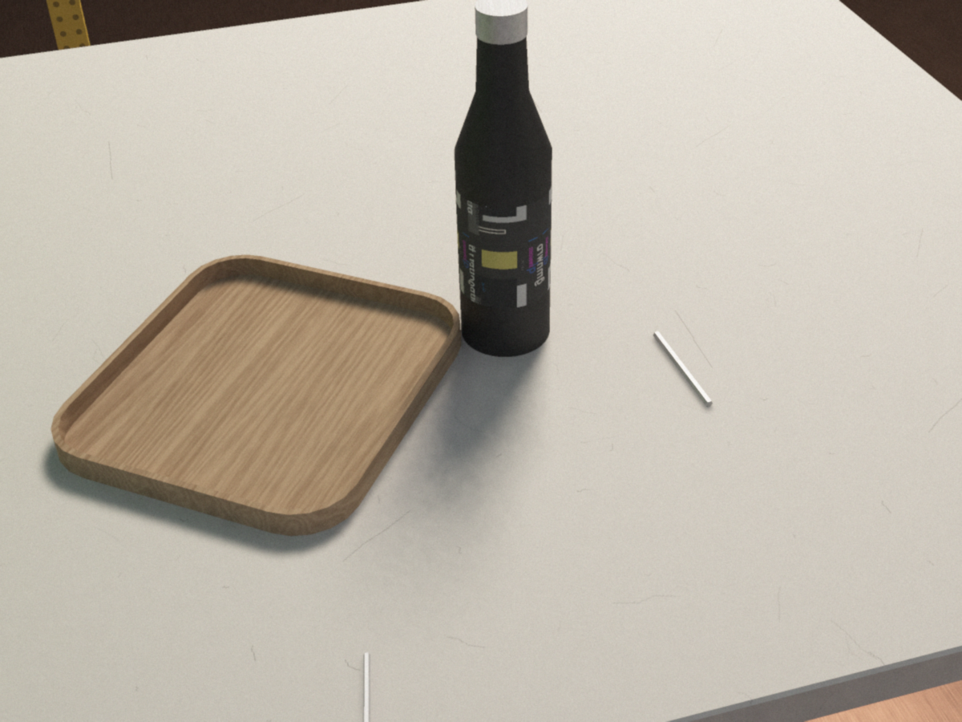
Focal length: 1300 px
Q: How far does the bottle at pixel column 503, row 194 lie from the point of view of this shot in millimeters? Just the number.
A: 778
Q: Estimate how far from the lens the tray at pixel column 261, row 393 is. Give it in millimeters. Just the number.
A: 828
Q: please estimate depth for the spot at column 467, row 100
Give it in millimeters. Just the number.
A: 1135
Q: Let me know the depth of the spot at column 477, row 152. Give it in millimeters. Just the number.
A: 770
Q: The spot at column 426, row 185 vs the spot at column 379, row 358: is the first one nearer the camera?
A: no
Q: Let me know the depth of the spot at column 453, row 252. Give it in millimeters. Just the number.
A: 953
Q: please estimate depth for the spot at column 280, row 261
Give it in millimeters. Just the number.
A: 918
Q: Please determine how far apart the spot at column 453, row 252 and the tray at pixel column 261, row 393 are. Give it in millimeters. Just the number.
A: 200
